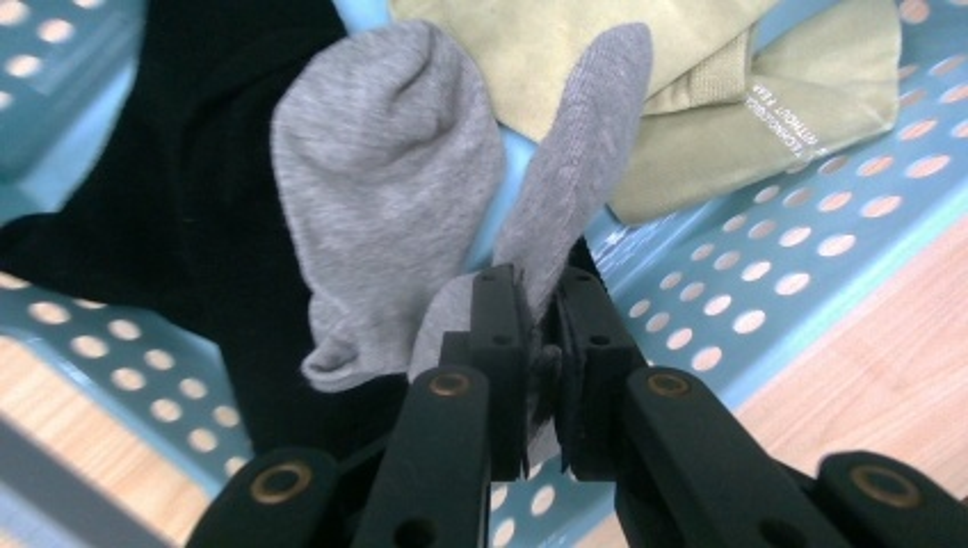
**If you measured straight from the pale yellow cloth located at (526, 37) to the grey sock located at (389, 151) with a ruler, what would you get? Use millimeters. Leave out the unit.**
65

**How far should the jaws open to grab the grey sock located at (389, 151)? Use millimeters. Leave out the unit.**
67

